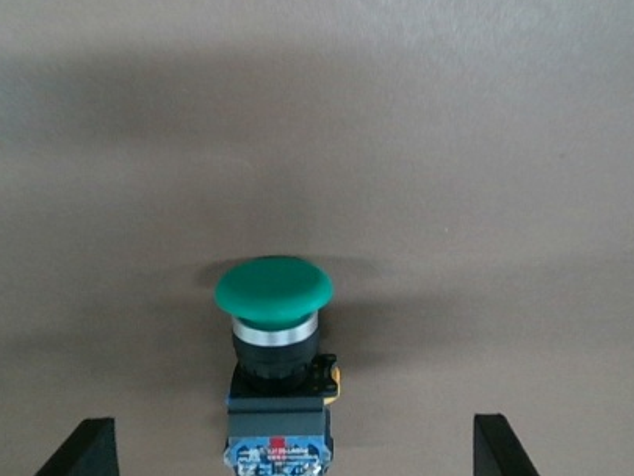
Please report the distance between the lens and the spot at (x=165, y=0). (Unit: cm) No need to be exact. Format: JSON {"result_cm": 19}
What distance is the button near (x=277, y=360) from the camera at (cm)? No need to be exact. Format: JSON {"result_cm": 20}
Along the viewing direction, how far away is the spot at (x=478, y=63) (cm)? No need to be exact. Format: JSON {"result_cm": 19}
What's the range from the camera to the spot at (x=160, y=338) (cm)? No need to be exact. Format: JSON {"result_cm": 23}
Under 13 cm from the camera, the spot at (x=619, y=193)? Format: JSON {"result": false}
